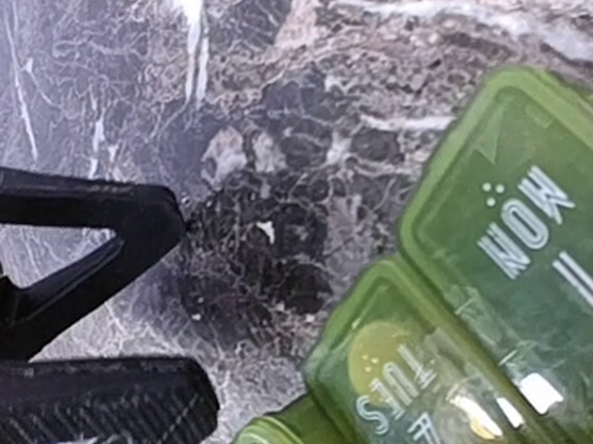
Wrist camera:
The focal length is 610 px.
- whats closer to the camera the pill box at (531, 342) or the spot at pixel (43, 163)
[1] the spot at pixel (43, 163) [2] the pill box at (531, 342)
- [2] the pill box at (531, 342)
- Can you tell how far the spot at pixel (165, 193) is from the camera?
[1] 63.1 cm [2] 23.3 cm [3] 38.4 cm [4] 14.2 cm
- [4] 14.2 cm
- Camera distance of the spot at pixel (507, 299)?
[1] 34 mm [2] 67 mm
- [2] 67 mm
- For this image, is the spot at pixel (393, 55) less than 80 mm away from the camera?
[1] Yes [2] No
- [2] No
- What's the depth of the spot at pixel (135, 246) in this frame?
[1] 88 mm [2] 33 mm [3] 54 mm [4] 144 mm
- [4] 144 mm
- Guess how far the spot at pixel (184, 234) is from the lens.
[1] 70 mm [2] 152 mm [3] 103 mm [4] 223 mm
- [2] 152 mm
